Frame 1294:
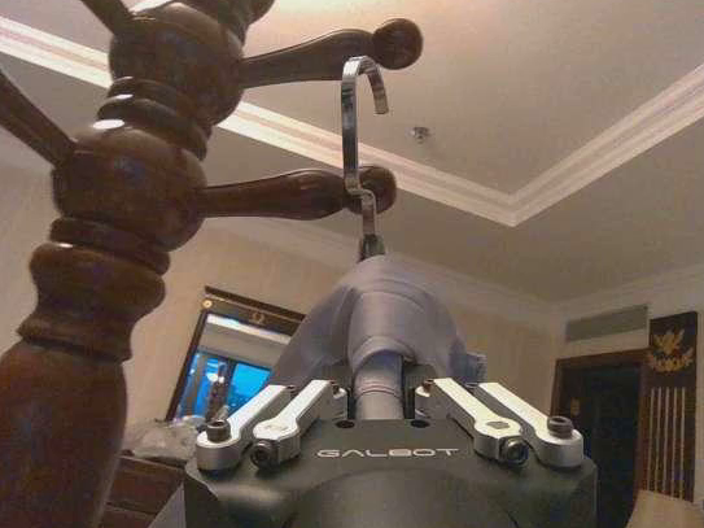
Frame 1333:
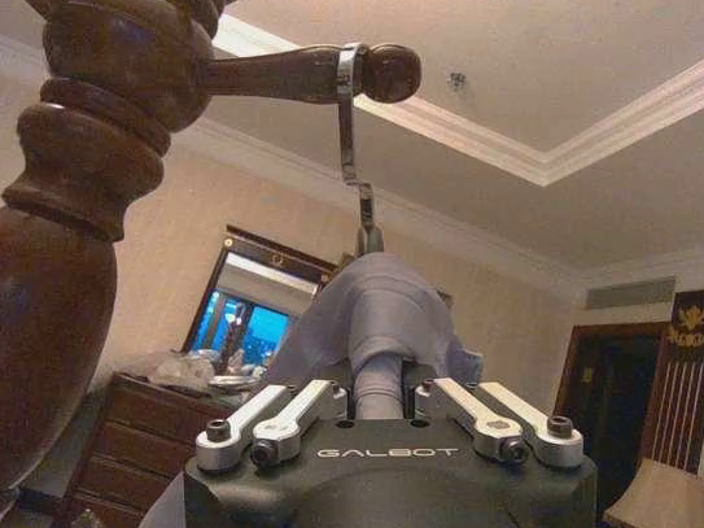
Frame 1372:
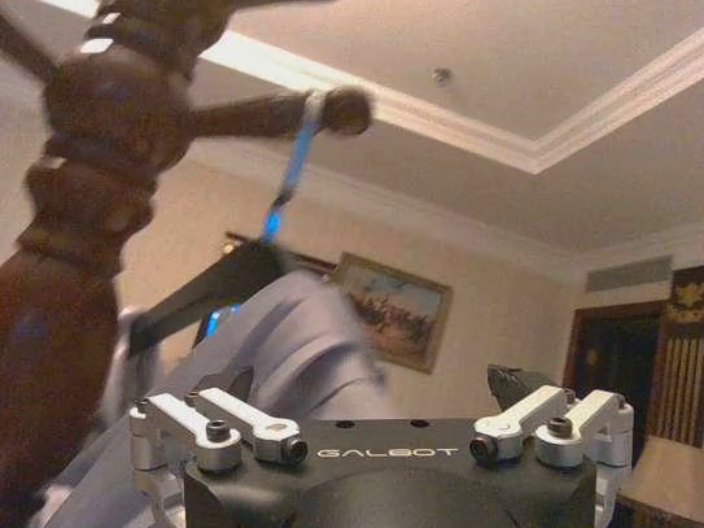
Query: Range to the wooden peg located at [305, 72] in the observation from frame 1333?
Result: 0.26 m
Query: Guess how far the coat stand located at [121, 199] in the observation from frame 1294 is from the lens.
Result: 0.27 m
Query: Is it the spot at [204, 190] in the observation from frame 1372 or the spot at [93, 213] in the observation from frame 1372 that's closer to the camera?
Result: The spot at [93, 213] in the observation from frame 1372
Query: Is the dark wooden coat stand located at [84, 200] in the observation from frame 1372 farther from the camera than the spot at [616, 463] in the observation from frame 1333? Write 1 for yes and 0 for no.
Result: 0
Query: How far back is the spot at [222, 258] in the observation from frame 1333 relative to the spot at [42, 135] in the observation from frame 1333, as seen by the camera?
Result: 2.98 m
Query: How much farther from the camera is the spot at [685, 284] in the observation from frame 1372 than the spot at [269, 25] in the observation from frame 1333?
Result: 0.47 m
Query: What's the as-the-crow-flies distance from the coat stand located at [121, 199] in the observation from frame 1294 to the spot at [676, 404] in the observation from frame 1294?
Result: 3.11 m
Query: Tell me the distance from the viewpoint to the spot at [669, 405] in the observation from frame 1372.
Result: 2.71 m
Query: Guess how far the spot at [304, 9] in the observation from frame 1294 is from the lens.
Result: 1.87 m
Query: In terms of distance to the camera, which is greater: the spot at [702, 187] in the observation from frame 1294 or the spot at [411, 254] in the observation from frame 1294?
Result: The spot at [411, 254] in the observation from frame 1294
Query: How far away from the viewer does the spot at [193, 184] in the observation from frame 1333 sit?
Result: 3.30 m
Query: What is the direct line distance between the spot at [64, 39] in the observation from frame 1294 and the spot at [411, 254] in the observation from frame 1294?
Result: 2.40 m
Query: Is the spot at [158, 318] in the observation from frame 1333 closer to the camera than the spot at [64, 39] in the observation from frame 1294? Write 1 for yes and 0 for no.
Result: 0
